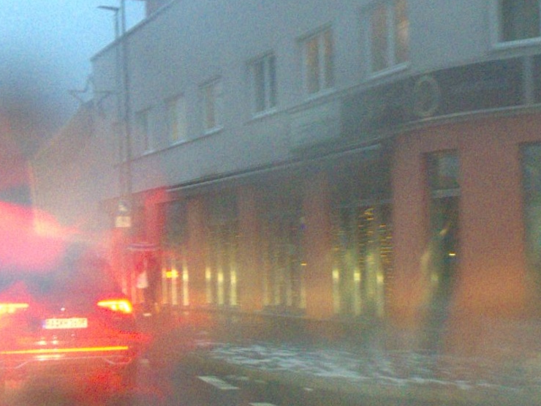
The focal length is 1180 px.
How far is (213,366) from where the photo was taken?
16931 millimetres

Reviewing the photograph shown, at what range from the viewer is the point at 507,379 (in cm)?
1412

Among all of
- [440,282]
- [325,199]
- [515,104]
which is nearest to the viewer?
[515,104]

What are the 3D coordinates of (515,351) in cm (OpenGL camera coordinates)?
(389, -225, -1872)

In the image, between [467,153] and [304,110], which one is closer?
[467,153]

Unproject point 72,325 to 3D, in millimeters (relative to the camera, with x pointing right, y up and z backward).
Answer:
(-2214, -1300, -13113)

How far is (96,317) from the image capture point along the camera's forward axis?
43.3 feet

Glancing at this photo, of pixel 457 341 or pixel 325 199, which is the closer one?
pixel 457 341

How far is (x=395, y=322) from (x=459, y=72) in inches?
178

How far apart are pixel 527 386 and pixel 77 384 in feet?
17.0

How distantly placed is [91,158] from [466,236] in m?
33.0

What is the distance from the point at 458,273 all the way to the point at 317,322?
551 cm

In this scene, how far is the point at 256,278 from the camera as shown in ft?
91.1

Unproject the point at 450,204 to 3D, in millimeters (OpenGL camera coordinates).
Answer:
(3053, -25, -20042)

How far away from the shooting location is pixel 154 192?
116 ft

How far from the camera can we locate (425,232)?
797 inches

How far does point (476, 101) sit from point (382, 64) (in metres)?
3.57

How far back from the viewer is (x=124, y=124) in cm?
3953

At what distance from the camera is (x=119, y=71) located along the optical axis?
128 feet

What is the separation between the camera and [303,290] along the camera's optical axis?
25.6 metres

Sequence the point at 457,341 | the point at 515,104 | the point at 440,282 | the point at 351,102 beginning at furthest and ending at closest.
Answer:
the point at 351,102
the point at 440,282
the point at 515,104
the point at 457,341

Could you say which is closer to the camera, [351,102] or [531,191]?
[531,191]

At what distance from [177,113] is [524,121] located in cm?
1673
